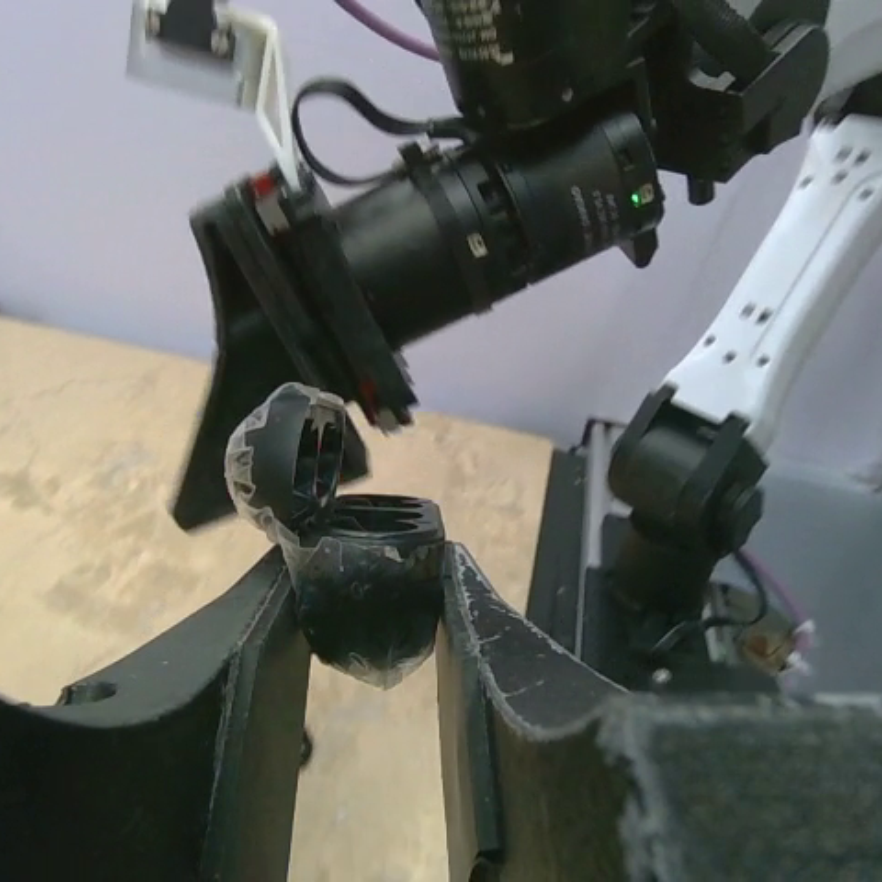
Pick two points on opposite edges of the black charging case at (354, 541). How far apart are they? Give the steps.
Physical span ≈ 5.0 cm
Endpoints: (275, 391), (419, 664)
Apparent span = sqrt((419 - 275)^2 + (664 - 391)^2) = 309 px
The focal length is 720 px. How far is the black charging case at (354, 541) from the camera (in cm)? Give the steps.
Distance from the camera = focal length * physical span / apparent span = 720 * 5.0 / 309 = 11.7 cm
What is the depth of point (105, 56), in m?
0.723
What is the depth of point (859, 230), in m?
0.399
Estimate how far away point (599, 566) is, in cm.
53.6
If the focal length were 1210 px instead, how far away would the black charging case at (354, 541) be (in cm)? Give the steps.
Distance from the camera = focal length * physical span / apparent span = 1210 * 5.0 / 309 = 19.6 cm
